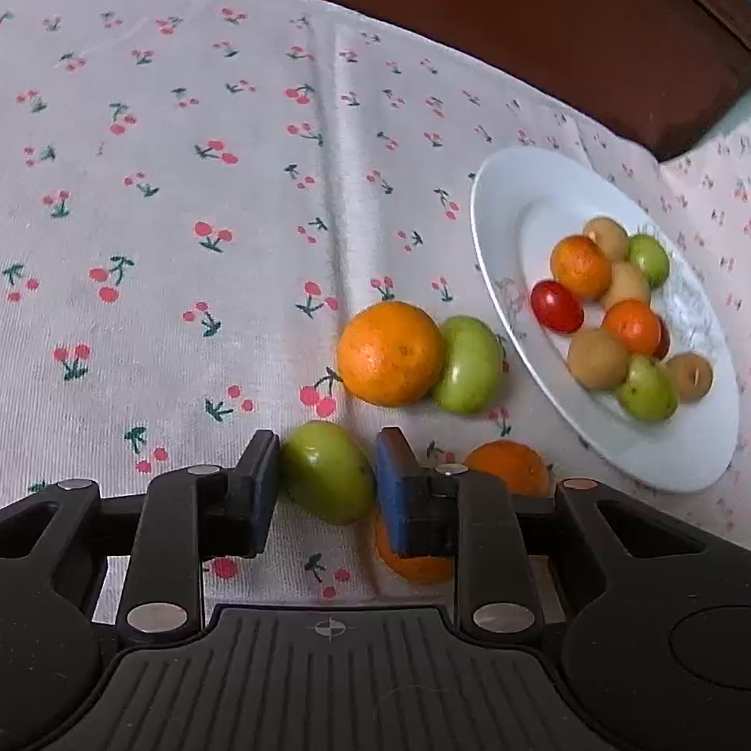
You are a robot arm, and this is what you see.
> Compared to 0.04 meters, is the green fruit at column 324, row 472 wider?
no
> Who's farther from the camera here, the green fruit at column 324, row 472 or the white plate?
the white plate
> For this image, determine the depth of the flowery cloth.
0.184 meters
